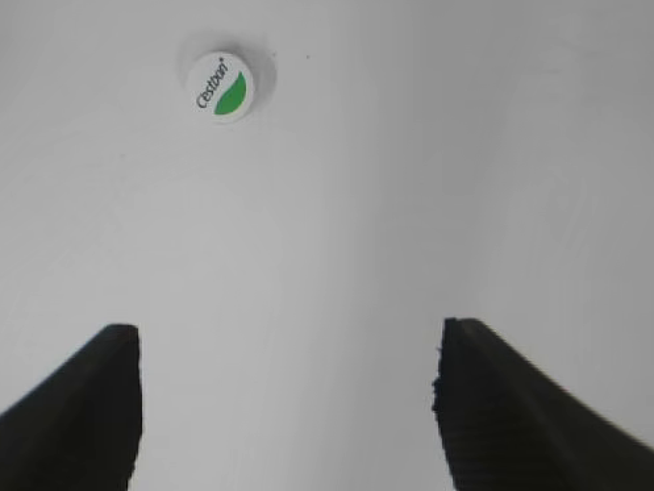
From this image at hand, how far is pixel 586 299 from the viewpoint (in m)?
0.318

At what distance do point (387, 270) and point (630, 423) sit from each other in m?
0.147

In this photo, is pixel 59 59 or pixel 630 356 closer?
pixel 59 59

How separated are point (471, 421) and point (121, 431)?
5.7cm

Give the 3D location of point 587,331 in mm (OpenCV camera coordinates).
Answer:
(126, 41, 322)

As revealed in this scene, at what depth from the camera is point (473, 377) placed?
103 millimetres

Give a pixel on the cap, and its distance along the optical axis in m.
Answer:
[220,84], 0.277 m

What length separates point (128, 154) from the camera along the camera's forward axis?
0.970 feet

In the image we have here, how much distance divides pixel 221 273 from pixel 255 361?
0.048 m

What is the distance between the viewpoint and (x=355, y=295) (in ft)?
1.032

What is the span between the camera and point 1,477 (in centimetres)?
7.1

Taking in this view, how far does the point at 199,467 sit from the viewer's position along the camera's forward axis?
1.100 feet

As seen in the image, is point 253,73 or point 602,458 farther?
point 253,73

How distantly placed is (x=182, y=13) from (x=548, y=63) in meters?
0.163

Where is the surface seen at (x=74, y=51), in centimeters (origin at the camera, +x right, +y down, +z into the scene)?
(-11.3, -8.6, 28.4)

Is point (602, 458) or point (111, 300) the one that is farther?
point (111, 300)

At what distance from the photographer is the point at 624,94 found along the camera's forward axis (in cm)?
29.4

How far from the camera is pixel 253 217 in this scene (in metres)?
0.304
